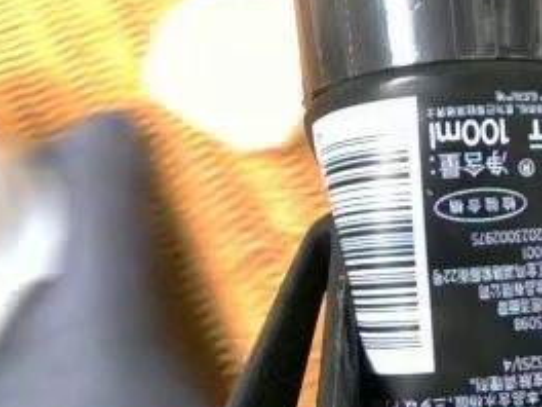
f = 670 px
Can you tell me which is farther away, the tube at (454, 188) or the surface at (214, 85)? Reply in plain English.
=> Between the tube at (454, 188) and the surface at (214, 85), the greater distance from the camera belongs to the surface at (214, 85).
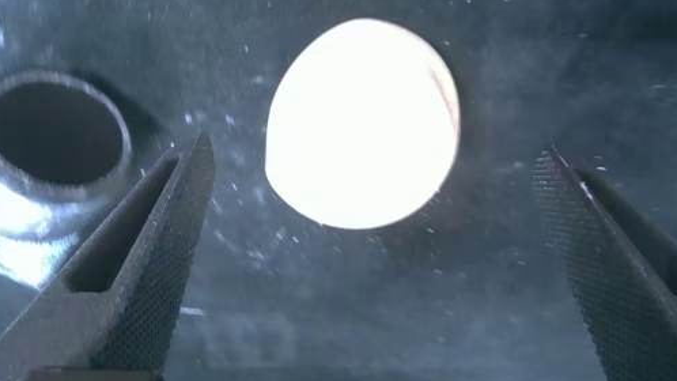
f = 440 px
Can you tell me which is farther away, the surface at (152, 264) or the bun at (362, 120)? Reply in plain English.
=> Between the surface at (152, 264) and the bun at (362, 120), the greater distance from the camera belongs to the bun at (362, 120).
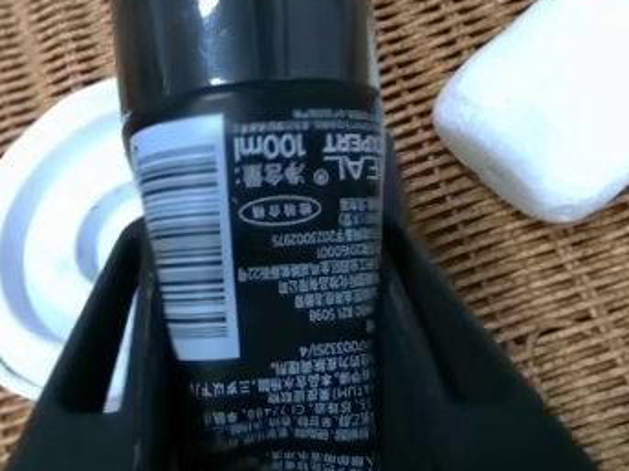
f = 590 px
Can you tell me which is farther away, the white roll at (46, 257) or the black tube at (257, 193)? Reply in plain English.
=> Between the white roll at (46, 257) and the black tube at (257, 193), the greater distance from the camera belongs to the white roll.
